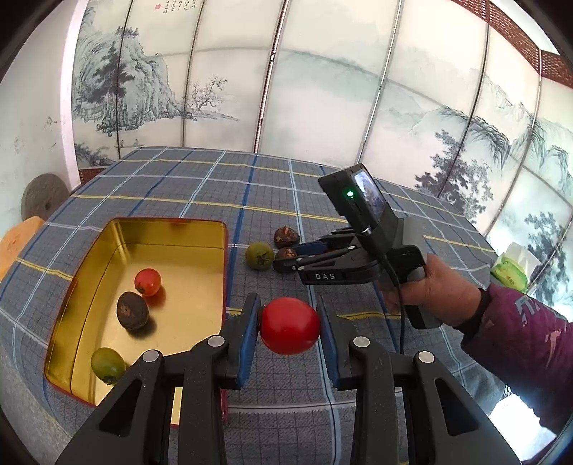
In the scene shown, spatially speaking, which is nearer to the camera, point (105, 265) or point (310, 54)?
point (105, 265)

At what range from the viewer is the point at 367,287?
300mm

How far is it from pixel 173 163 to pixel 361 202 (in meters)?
0.530

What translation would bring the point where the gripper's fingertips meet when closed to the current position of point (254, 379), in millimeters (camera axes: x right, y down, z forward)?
(-31, 95, 47)

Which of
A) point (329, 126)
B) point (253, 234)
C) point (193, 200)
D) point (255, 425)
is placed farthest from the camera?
point (329, 126)

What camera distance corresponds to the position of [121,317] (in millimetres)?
168

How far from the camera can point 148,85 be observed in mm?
810

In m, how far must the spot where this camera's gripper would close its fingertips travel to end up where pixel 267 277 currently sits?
0.154

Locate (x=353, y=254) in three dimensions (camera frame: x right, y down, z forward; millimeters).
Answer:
(66, 12, 213)

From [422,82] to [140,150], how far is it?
1204mm

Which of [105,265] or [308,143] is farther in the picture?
[308,143]

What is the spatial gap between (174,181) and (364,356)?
495 mm

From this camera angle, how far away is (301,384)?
0.182 m

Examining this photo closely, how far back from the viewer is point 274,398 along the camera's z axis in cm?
16.6

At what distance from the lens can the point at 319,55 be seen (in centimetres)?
67.6

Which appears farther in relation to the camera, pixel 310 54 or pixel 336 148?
pixel 336 148

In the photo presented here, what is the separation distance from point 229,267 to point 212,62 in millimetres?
1062

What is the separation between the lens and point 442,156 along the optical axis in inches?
33.47

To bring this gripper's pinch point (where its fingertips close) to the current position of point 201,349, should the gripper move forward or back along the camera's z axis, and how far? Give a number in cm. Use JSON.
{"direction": "back", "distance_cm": 6.3}

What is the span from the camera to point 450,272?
19.3cm

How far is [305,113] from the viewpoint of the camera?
2.789 ft

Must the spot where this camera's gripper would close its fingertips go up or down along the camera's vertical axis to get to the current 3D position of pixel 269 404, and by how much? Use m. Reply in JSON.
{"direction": "down", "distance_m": 0.113}

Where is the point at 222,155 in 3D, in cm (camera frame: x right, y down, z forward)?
(-19.4, -26.2, 61.0)

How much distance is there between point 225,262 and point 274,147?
0.859 meters

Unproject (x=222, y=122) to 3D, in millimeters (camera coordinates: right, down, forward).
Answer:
(-317, -587, 930)

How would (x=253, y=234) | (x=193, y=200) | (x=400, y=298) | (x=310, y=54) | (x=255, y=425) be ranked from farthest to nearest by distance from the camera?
1. (x=310, y=54)
2. (x=193, y=200)
3. (x=253, y=234)
4. (x=400, y=298)
5. (x=255, y=425)

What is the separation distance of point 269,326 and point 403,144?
1.099 meters
